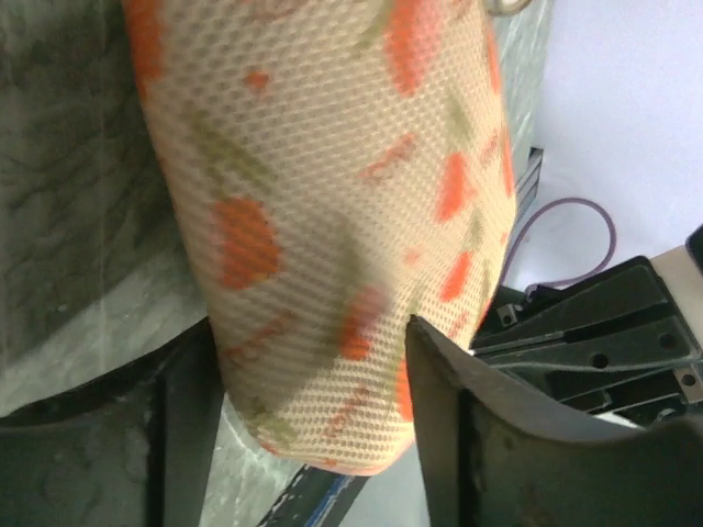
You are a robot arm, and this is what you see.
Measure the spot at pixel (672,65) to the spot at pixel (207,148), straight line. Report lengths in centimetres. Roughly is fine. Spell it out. sixty centimetres
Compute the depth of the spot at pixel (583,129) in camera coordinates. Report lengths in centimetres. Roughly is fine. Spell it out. sixty-two centimetres
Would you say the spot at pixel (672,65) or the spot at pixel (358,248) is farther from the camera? the spot at pixel (672,65)
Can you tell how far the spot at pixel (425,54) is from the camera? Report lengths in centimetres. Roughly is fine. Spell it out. thirteen centimetres
